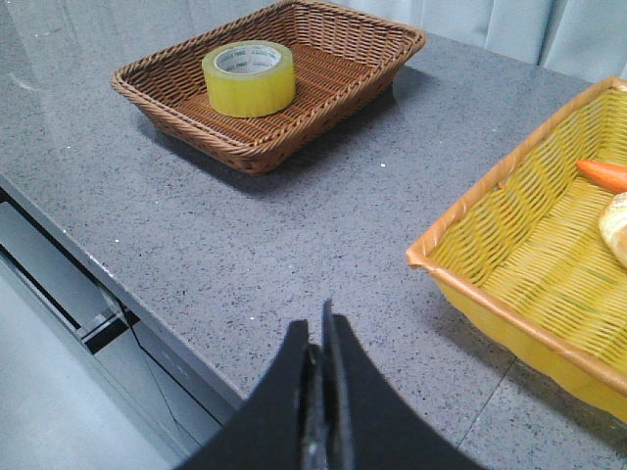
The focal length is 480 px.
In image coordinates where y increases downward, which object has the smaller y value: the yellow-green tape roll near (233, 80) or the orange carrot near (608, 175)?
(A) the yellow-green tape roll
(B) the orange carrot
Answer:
A
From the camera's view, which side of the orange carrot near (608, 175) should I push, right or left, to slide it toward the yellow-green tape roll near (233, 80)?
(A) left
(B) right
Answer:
B
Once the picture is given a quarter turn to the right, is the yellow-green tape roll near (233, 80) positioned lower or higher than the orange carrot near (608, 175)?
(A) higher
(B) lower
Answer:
A
